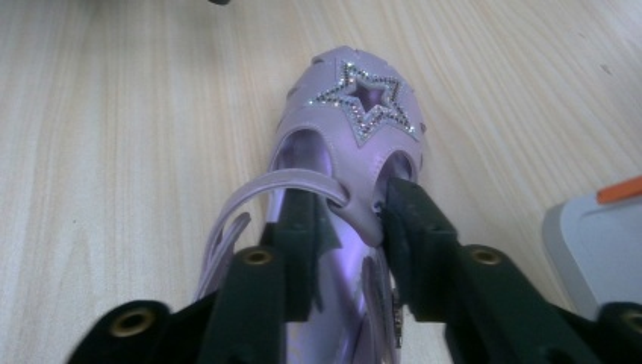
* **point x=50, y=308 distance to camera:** 5.2 inches
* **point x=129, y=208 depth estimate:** 6.0 inches
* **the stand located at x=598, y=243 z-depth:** 6.2 inches
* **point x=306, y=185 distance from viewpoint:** 3.7 inches
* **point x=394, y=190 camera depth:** 3.7 inches
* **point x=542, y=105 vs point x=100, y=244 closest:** Point x=100, y=244
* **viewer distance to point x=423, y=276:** 2.9 inches
